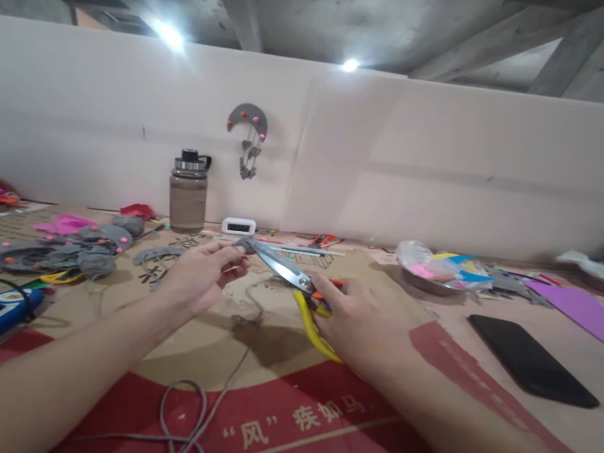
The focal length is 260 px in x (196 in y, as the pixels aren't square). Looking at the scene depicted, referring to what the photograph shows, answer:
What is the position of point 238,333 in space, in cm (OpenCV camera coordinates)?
(-8.1, 17.9, 30.6)

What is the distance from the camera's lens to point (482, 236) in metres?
0.81

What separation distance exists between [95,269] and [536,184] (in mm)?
945

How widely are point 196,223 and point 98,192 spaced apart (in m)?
0.30

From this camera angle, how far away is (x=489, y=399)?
29.7cm

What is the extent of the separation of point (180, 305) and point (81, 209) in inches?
25.55

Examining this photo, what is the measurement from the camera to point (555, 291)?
0.69 meters

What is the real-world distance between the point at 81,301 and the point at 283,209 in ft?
1.65

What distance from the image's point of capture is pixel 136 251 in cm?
45.3

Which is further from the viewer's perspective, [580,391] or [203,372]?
[580,391]

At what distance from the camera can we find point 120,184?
2.088ft

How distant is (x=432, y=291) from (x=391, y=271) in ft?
0.29

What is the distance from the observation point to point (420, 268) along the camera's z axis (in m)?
0.56

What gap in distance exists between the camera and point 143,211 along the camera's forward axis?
0.65 meters

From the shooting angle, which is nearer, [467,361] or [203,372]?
[203,372]

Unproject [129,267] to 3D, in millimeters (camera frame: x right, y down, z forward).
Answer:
(-296, 93, 400)

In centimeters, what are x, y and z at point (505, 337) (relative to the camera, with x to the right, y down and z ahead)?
(31.8, 23.6, 44.7)

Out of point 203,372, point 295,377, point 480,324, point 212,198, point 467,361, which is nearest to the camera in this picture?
point 203,372

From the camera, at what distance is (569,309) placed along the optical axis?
607mm

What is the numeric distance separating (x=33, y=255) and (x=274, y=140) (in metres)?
0.54

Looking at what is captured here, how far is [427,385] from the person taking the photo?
8.87 inches

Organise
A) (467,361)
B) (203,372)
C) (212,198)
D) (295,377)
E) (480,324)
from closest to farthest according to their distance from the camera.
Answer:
(203,372), (295,377), (467,361), (480,324), (212,198)
